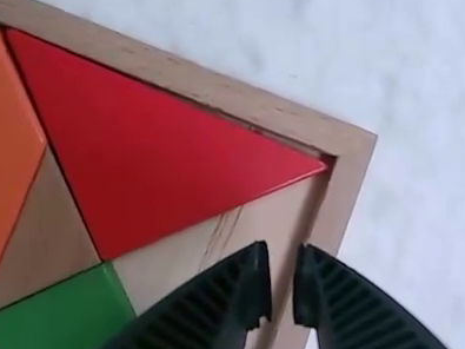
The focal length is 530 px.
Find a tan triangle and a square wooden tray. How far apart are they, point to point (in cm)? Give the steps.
Tan triangle: at (48, 247), depth: about 15.3 cm
Square wooden tray: at (310, 211), depth: about 16.5 cm
Offset across the image: about 7.6 cm
Depth offset = 16.5 - 15.3 = 1.2 cm
Distance = sqrt(offset across the image^2 + depth offset^2) = sqrt(7.6^2 + 1.2^2) = 7.7 cm
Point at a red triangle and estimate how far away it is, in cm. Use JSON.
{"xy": [153, 164], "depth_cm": 15.6}
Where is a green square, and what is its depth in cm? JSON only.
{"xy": [44, 335], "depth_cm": 15.3}
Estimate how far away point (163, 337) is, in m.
0.099
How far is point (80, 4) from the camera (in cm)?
15.8
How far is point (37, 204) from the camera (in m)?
0.152
